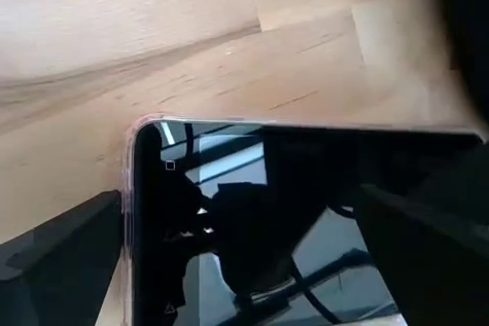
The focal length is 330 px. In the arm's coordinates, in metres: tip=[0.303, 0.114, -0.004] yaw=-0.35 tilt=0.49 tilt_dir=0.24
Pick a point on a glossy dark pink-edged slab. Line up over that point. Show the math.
Glossy dark pink-edged slab: pixel (293, 224)
Spot straight below the gripper: (239, 199)
Gap right in the picture ~ 0.021 m
Gap up in the picture ~ -0.011 m
Picture right, in the arm's axes = (cos(yaw), sin(yaw)) = (cos(-0.35), sin(-0.35)) = (0.939, -0.343)
Picture up, in the arm's axes = (-sin(yaw), cos(yaw)) = (0.343, 0.939)
Move = gap right * picture right + gap up * picture up = 0.021 * (0.939, -0.343) + (-0.011) * (0.343, 0.939) = (0.016, -0.018) m
Target = tip + move = (0.303, 0.114) + (0.016, -0.018) = (0.319, 0.096) m
Distance to move = sqrt(0.016**2 + (-0.018)**2) = 0.024 m
Lined up before moving (within 0.02 m)? 0.024 >= 0.02, so no
